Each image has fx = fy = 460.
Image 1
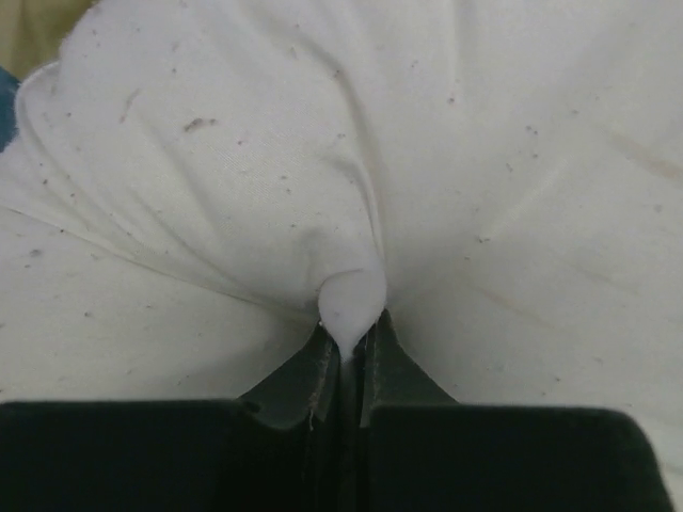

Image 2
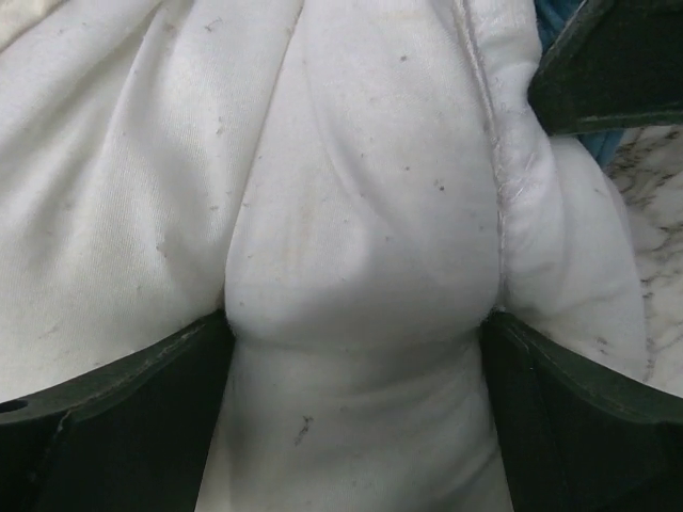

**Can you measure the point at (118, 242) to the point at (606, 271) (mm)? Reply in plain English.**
A straight line from the point at (118, 242) to the point at (606, 271) would be 120 millimeters long.

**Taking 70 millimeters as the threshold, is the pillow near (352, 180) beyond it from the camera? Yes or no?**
Yes

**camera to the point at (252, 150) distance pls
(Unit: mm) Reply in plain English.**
The z-distance from the camera to the point at (252, 150) is 115 millimeters.

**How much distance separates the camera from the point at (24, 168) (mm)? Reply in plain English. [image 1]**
In camera coordinates, the point at (24, 168) has a depth of 117 millimeters.

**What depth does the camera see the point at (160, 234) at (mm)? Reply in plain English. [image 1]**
The distance between the lens and the point at (160, 234) is 113 millimeters.

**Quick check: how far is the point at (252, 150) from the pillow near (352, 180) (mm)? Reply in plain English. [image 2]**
Going straight from the point at (252, 150) to the pillow near (352, 180) covers 26 millimeters.

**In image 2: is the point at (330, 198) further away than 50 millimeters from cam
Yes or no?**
Yes

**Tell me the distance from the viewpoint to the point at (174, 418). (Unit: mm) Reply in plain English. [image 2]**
The distance between the lens and the point at (174, 418) is 109 millimeters.

